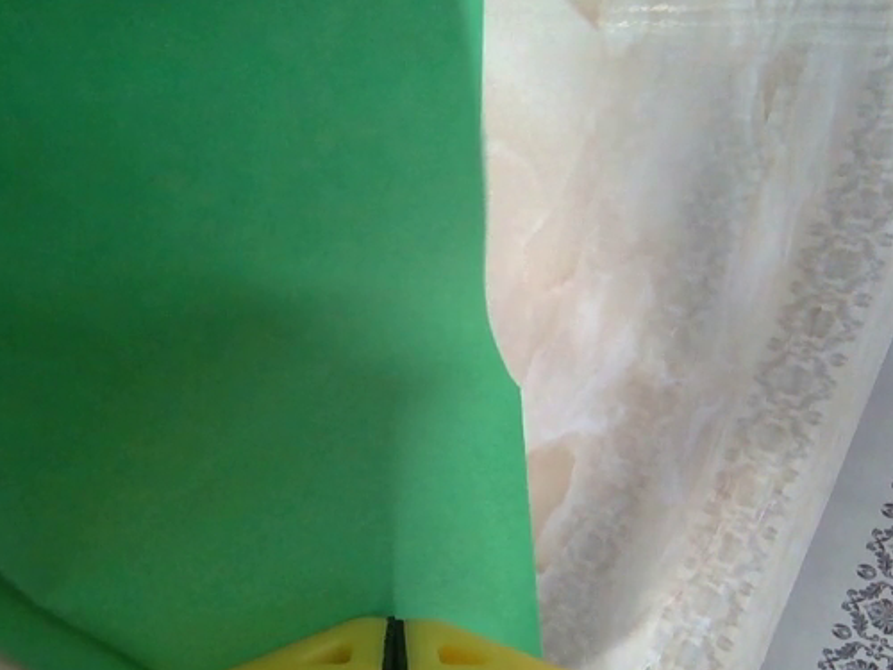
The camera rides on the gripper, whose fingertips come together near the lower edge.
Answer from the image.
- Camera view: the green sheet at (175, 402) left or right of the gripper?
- left
